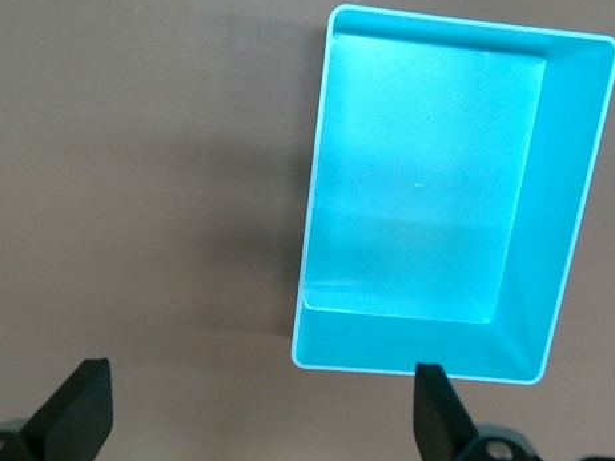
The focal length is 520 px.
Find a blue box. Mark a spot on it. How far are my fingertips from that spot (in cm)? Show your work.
Where the fingertips would meet: at (267, 376), depth ≈ 16.4 cm
Blue box: at (459, 129), depth ≈ 53.1 cm
Ahead = object depth − fingertip depth = 53.1 − 16.4 = 36.7 cm
Right of the fingertips ≈ 17.4 cm
Down from the fingertips ≈ -12.0 cm
Straight-line distance = √(ahead² + right² + down²) = √(36.7² + 17.4² + (-12.0)²) = 42.4 cm
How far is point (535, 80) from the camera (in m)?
0.522
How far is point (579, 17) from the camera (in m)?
0.510
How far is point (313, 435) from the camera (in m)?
0.603
